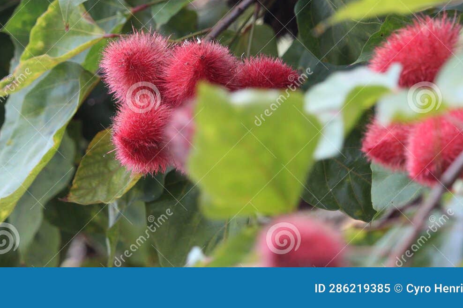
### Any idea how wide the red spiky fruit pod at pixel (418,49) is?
About 2.9 centimetres across.

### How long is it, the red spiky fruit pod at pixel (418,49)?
Maybe 4.5 centimetres.

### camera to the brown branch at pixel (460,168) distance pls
Maybe 41.8 centimetres.

